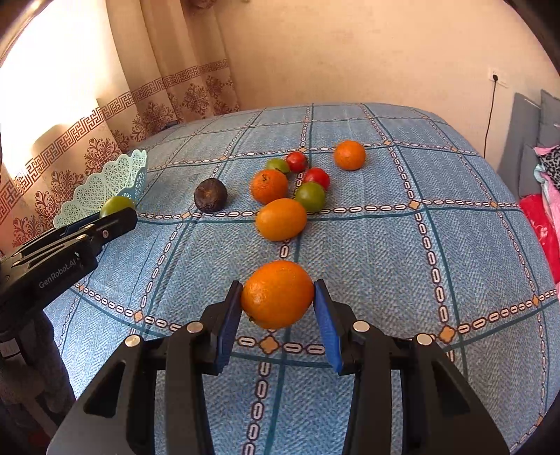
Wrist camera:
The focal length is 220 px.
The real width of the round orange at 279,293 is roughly 0.038 meters.
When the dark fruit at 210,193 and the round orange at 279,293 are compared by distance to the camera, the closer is the round orange.
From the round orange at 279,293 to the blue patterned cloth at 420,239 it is 0.137 meters.
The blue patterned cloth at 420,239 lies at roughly 0.158 meters from the camera.
